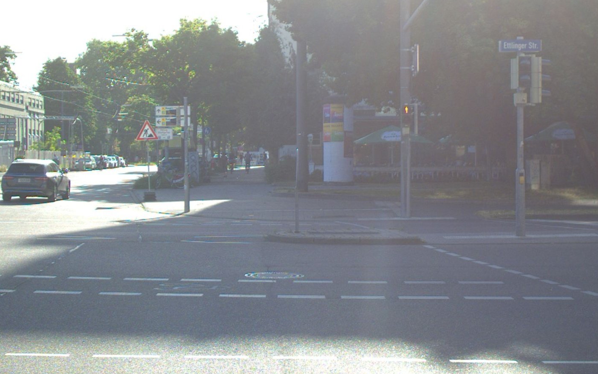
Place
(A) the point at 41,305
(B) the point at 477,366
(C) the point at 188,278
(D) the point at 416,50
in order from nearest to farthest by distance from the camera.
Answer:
(B) the point at 477,366 → (A) the point at 41,305 → (C) the point at 188,278 → (D) the point at 416,50

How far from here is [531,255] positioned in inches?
871

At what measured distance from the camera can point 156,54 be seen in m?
75.9

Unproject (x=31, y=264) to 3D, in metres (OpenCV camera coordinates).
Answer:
(-3.69, 1.06, 20.06)

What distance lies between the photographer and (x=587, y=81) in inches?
1689

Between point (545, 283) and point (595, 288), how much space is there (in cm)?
79

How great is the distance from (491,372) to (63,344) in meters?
3.62

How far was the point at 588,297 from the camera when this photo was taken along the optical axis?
656 inches

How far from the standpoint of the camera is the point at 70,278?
1812 centimetres

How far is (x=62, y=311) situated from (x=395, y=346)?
393 centimetres

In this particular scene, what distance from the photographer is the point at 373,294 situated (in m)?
16.9

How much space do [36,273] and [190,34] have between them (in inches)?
2413

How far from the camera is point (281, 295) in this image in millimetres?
16632

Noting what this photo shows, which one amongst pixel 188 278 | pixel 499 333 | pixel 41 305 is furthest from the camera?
pixel 188 278

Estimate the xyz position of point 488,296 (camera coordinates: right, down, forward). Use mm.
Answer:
(2185, 1246, 16766)

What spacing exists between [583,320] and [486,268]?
18.4ft

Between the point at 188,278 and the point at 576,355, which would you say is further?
the point at 188,278

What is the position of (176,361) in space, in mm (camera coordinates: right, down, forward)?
(-948, 1344, 11274)

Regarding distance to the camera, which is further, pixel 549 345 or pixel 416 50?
pixel 416 50

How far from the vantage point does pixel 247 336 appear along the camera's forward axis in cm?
1289

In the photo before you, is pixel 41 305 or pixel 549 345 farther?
pixel 41 305

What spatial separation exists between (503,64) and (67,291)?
33227 mm

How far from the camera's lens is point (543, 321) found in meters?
14.5
